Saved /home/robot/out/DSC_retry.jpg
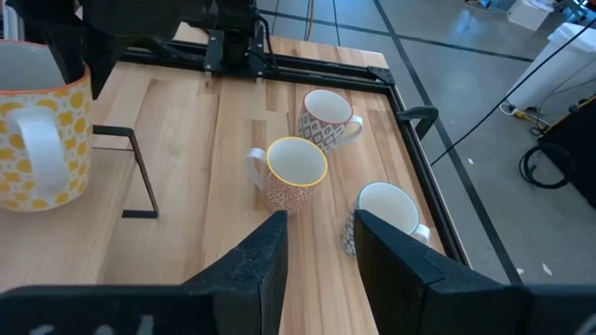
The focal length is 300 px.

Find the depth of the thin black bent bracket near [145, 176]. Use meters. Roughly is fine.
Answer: 0.36 meters
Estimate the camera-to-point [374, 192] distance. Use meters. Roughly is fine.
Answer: 0.42 meters
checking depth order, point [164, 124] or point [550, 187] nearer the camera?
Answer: Point [164, 124]
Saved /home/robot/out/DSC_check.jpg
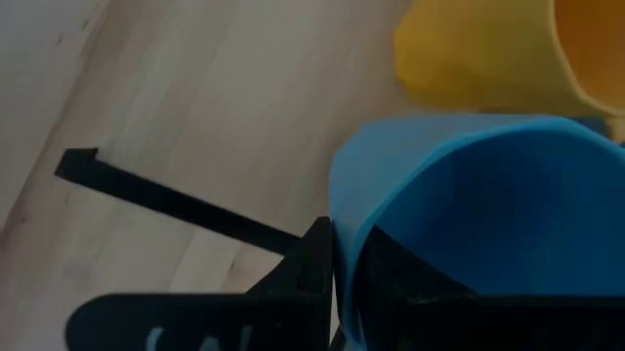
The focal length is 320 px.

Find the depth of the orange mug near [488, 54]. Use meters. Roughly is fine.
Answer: 0.13 meters
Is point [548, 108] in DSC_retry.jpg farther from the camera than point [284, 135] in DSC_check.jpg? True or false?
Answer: True
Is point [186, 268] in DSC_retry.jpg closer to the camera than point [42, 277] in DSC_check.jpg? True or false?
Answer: False
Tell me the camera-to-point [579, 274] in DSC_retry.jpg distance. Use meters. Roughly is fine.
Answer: 1.66 meters
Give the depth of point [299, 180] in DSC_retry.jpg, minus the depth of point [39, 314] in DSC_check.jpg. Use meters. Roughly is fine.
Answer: 0.17 meters
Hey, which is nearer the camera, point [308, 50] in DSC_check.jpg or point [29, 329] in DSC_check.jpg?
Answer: Point [308, 50] in DSC_check.jpg
